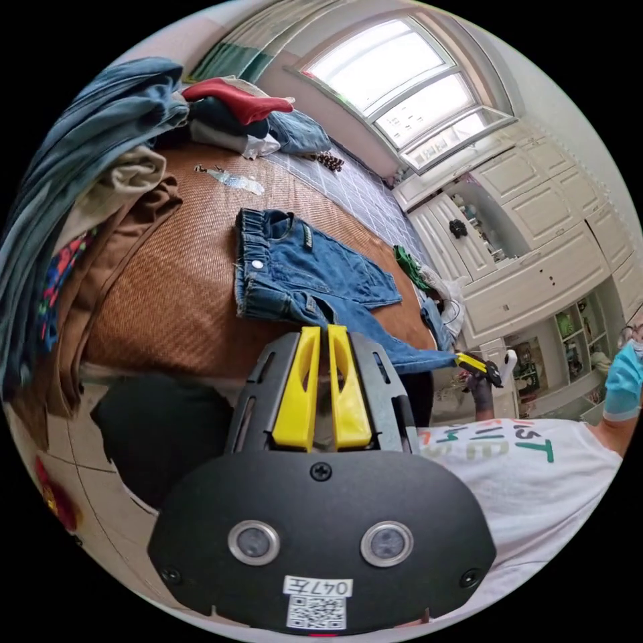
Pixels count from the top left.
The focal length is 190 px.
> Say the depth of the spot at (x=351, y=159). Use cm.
183.3 cm
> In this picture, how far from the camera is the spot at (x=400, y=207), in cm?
214.2 cm
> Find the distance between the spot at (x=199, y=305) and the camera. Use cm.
25.7 cm
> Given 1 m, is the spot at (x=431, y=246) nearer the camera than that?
no
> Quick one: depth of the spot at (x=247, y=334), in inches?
12.0 in
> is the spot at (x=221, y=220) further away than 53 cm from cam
no
